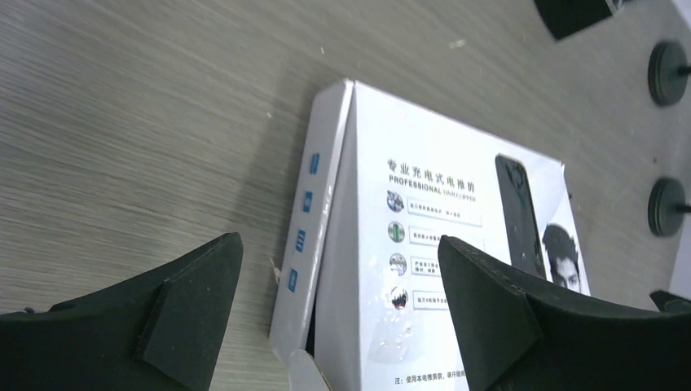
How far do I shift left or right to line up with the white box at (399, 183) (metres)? From here, 0.039 meters right.
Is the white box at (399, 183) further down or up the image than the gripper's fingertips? The white box at (399, 183) is further up in the image.
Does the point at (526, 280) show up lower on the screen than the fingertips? Yes.
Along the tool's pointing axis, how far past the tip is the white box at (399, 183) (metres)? Roughly 0.075 meters ahead of the tips.
